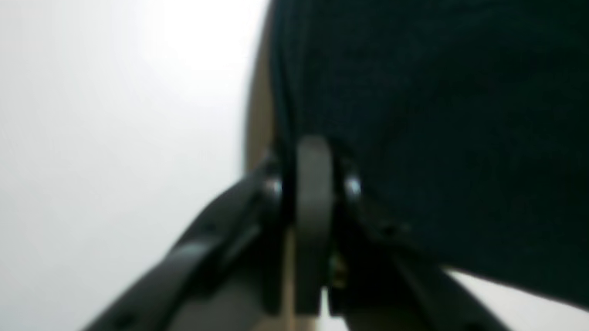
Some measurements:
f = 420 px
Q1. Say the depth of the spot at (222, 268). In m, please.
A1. 0.075 meters.

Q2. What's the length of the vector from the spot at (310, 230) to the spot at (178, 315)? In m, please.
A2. 0.041 meters.

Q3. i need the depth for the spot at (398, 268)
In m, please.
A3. 0.074 meters.

